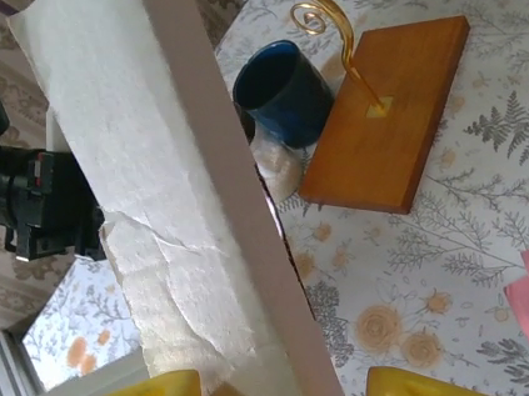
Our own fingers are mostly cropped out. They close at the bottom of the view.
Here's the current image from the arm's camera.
(1) How far is the blue cup from the end of the gripper fingers?
A. 0.200 m
B. 0.415 m
Solution: B.
